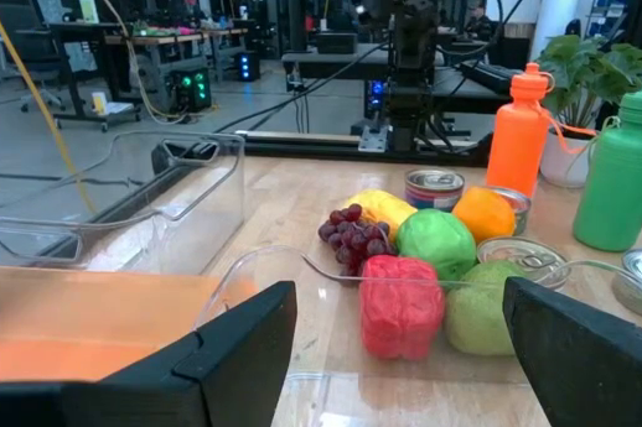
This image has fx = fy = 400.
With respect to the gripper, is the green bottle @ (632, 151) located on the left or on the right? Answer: The green bottle @ (632, 151)? right.
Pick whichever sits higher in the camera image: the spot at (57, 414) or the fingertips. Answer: The fingertips are higher in the camera image.
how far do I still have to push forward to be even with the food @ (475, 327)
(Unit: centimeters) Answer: I'd say 15.2 cm.
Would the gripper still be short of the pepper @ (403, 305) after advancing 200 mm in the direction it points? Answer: Nope.
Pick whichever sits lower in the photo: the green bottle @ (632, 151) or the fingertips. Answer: The fingertips are lower in the photo.
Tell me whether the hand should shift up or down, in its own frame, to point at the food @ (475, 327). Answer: Go down.
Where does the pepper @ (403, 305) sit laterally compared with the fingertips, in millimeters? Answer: 20 mm to the right, roughly.
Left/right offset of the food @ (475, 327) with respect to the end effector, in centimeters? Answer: From here, 7.3 cm to the right.
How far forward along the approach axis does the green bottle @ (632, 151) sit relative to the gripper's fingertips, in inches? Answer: The green bottle @ (632, 151): 13.0 in.
